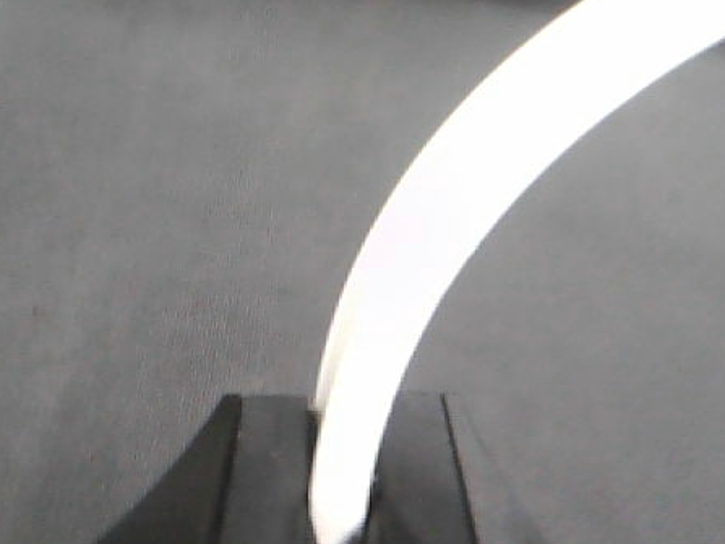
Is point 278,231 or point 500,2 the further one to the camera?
point 500,2

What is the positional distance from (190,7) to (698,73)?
19.64 inches

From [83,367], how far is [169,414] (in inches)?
2.11

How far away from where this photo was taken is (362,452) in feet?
0.31

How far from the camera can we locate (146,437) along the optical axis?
400 mm

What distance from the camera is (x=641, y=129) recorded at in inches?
27.89

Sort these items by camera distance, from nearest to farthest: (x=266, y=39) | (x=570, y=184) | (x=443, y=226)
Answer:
(x=443, y=226) < (x=570, y=184) < (x=266, y=39)

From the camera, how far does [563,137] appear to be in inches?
3.43

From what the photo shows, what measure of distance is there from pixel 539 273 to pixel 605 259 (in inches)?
2.33

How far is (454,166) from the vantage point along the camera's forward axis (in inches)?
3.52

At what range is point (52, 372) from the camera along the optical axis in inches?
16.30

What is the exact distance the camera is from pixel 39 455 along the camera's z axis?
381 mm

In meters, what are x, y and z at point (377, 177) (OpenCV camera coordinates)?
(0.011, -0.069, 0.584)

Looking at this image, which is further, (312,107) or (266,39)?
(266,39)

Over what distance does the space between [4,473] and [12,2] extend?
44.6 cm

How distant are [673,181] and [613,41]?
62.0 centimetres

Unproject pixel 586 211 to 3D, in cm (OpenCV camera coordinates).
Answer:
(16.7, -4.5, 60.7)

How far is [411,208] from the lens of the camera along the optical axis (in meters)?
0.09

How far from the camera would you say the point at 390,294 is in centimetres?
9.4

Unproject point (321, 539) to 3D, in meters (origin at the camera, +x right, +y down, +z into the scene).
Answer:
(-0.005, 0.030, 0.092)

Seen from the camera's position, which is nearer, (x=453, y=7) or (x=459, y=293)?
(x=459, y=293)

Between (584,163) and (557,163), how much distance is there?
0.087 feet

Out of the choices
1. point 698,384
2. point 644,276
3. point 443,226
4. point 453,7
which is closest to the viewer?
point 443,226
